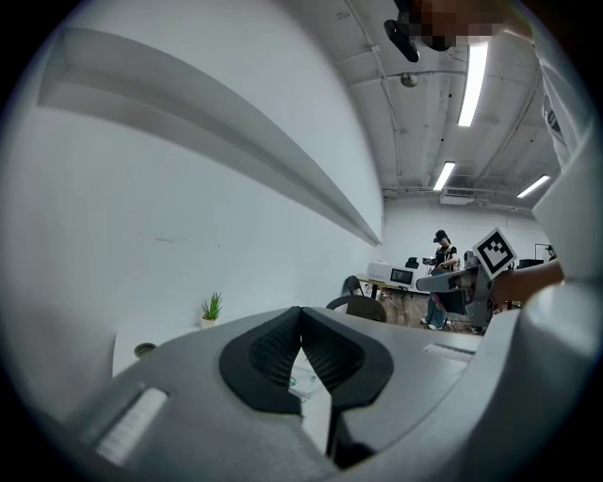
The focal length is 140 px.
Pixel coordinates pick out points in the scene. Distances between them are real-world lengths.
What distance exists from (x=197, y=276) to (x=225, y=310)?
18.2 cm

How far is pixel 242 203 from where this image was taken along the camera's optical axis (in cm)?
53.0

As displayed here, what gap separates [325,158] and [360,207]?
2.758 ft

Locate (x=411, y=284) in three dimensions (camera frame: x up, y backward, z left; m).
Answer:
(-0.575, -1.455, -1.361)

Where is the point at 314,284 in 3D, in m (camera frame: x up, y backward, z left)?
(-0.348, -1.032, -0.098)

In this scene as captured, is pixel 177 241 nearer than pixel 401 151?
Yes

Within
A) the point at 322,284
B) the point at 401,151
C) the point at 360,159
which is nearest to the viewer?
the point at 322,284

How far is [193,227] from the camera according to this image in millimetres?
389

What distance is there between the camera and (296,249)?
831 millimetres

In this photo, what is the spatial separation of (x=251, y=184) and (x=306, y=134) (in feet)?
1.142

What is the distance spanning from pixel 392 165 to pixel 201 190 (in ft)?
11.875

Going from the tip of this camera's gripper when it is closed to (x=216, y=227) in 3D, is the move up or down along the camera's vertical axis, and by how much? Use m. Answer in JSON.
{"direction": "up", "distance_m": 0.092}

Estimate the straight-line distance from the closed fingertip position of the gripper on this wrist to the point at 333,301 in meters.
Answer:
1.348

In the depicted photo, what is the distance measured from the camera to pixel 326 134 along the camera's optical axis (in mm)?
730

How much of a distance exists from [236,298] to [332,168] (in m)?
0.850

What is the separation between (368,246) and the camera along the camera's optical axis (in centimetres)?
286.3

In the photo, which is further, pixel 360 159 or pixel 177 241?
pixel 360 159

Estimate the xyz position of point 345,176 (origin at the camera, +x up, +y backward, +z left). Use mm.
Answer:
(467, -994, -332)

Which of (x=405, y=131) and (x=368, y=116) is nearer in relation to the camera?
(x=368, y=116)

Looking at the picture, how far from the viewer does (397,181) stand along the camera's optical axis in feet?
10.473

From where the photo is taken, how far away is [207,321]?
0.372 meters

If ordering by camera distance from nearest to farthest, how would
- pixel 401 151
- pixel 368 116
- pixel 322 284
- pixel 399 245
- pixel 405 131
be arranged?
pixel 322 284
pixel 368 116
pixel 405 131
pixel 401 151
pixel 399 245

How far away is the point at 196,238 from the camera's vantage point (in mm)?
398

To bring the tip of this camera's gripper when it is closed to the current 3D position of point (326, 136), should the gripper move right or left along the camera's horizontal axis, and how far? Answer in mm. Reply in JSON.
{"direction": "right", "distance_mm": 143}

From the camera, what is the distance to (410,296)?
132.96 inches

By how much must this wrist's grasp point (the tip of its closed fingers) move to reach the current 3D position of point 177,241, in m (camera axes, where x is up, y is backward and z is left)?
(0.044, -0.240, 0.379)

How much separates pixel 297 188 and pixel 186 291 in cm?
72.3
